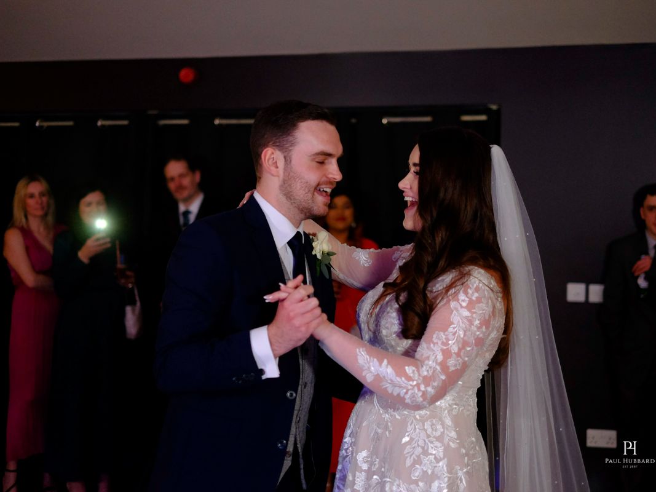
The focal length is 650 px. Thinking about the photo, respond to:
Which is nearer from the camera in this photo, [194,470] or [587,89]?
[194,470]

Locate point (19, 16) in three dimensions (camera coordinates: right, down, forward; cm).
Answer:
(-217, -161, 450)

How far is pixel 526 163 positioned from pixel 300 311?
3.56 metres

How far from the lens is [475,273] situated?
193cm

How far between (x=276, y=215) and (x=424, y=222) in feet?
1.54

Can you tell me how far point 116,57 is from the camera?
16.4ft

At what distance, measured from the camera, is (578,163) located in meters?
4.76

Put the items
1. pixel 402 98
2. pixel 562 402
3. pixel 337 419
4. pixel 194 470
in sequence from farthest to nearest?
pixel 402 98
pixel 337 419
pixel 562 402
pixel 194 470

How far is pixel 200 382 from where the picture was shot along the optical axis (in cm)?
170

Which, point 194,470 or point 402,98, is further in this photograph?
point 402,98

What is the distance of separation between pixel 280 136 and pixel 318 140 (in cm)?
12

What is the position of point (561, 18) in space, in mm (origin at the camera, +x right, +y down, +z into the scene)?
(1559, -1521, 4369)

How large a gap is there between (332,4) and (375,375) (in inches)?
125

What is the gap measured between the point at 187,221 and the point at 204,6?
1513 millimetres

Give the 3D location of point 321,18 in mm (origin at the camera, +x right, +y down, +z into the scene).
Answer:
(-43, -1557, 4426)

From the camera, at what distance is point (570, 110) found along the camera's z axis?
4.74 m

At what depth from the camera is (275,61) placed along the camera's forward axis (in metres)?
4.90

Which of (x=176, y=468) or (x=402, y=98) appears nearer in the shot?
(x=176, y=468)

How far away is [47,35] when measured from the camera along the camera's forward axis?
4724mm

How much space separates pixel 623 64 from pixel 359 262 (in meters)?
3.18

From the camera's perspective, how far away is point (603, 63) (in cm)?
471

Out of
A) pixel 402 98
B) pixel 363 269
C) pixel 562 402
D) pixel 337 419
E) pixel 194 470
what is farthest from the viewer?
pixel 402 98

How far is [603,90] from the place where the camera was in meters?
4.72
